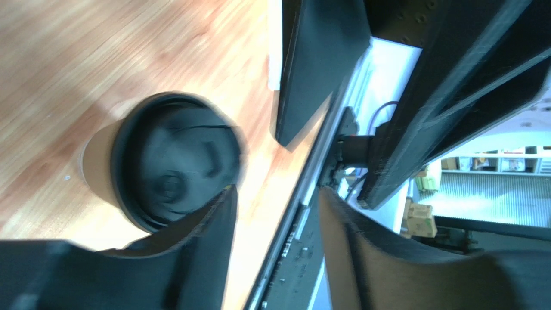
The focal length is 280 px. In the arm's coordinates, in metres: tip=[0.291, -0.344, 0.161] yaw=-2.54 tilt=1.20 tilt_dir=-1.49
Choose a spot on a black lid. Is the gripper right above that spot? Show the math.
Black lid: at (177, 150)
Spot straight below the gripper: (141, 184)
Offset right in the picture ≈ -0.032 m (measured parallel to the ground, though from here the point appears right of the landing spot)
Offset up in the picture ≈ 0.023 m
Picture right, in the arm's axes = (cos(yaw), sin(yaw)) = (cos(-2.54), sin(-2.54)) = (-0.824, -0.566)
Picture up, in the arm's axes = (-sin(yaw), cos(yaw)) = (0.566, -0.824)
Move = offset right × picture right + offset up × picture up = -0.032 × (-0.824, -0.566) + 0.023 × (0.566, -0.824) = (0.039, -0.001) m
New position = tip + move = (0.291, -0.344) + (0.039, -0.001) = (0.330, -0.345) m
Length of the move = √(0.039² + (-0.001)²) = 0.039 m
Lined up (within 0.02 m)? 0.039 ≥ 0.02, so no
